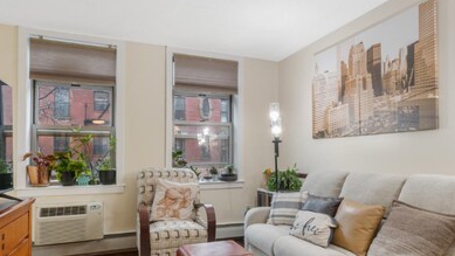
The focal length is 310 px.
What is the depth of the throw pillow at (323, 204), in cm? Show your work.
Edge pixels: (305, 200), (338, 208)
Physical span ≈ 29.5 cm
Span in pixels = sqrt((338 - 305)^2 + (208 - 200)^2) = 34 px
Distance from the camera = focal length * physical span / span in pixels = 310 * 29.5 / 34 = 269.0 cm
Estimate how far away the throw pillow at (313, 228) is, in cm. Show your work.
Edge pixels: (294, 219), (332, 234)
Physical span ≈ 33.1 cm
Span in pixels = sqrt((332 - 294)^2 + (234 - 219)^2) = 41 px
Distance from the camera = focal length * physical span / span in pixels = 310 * 33.1 / 41 = 250.3 cm
